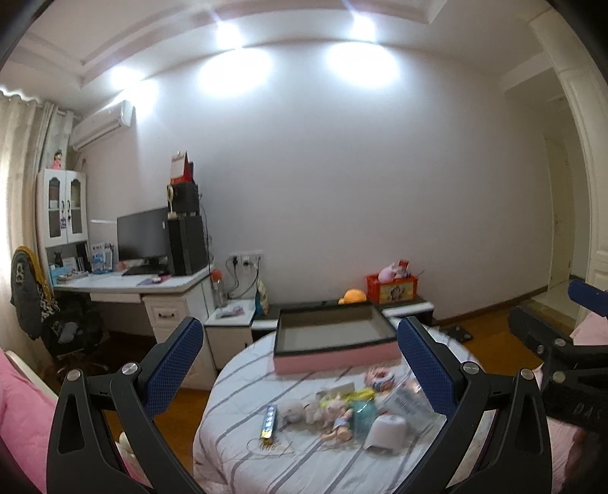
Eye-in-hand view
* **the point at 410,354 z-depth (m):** 0.1
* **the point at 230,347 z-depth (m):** 1.3
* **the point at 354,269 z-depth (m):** 1.6
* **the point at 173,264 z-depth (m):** 1.3
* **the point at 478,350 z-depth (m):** 1.2
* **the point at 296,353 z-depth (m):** 0.4
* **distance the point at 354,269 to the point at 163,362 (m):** 1.6
